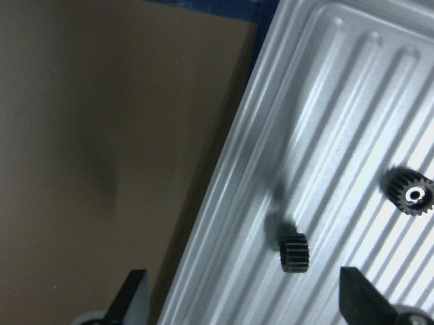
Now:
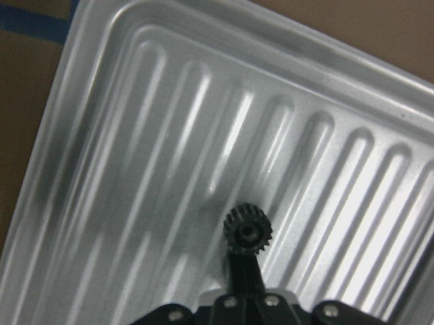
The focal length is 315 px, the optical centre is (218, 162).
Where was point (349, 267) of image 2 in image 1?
out of view
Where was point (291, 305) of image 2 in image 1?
on the gripper
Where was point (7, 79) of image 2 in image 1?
[211, 54]
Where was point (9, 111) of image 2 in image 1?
[210, 80]
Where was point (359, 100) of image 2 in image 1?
out of view
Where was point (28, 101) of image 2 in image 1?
[226, 72]
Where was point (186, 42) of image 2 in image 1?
[363, 16]
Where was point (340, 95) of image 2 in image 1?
out of view
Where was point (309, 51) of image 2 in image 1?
out of view
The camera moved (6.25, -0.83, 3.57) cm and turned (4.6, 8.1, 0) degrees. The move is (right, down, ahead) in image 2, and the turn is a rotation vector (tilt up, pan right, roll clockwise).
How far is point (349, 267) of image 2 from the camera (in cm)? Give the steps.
In image 1: out of view, so can't triangulate
Estimated depth ≈ 15.8 cm
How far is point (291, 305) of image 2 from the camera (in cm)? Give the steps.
In image 1: it moves with the camera, so can't triangulate
Estimated depth ≈ 11.7 cm
